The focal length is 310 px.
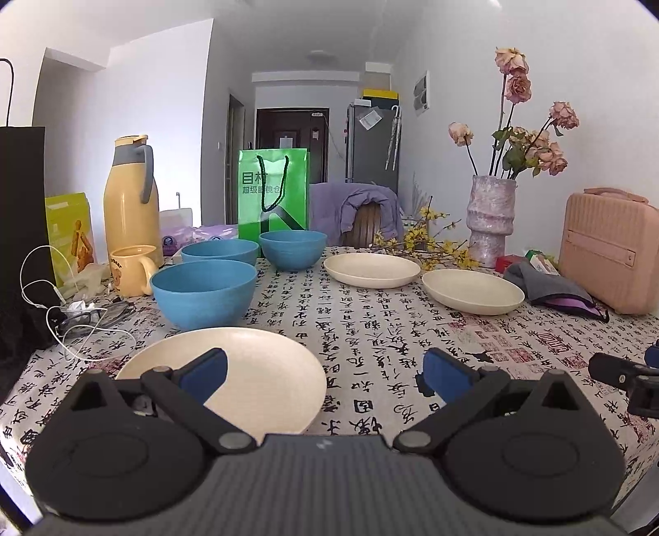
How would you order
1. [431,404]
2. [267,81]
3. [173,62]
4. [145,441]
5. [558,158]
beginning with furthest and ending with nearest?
[267,81] → [173,62] → [558,158] → [431,404] → [145,441]

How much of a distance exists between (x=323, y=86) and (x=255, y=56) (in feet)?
4.320

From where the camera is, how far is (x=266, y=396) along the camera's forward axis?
0.260 meters

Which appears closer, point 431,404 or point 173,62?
point 431,404

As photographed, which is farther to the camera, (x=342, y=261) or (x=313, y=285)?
(x=342, y=261)

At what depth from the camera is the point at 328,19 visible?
2.264 metres

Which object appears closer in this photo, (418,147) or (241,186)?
(241,186)

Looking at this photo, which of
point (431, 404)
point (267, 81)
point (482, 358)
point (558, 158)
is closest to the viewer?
point (431, 404)

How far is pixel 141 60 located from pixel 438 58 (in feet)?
9.221

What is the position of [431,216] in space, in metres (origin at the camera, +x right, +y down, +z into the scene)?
(0.236, -0.131, 0.654)

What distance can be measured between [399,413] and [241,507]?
0.230 metres

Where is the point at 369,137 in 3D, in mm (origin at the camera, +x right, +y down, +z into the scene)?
(448, -1413, 2923)

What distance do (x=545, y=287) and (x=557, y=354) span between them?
0.186 m

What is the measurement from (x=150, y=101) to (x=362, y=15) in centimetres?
220.7

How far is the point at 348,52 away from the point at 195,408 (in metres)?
4.109

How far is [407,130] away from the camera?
8.659 ft

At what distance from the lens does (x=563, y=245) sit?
23.34 inches

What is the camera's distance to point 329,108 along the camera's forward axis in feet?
14.099

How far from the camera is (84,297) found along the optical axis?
409 millimetres

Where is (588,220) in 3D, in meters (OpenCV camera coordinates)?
(0.588, -0.122, 0.495)

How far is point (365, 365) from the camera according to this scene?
0.314 meters

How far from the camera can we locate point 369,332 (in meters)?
0.386

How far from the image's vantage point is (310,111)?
170.82 inches
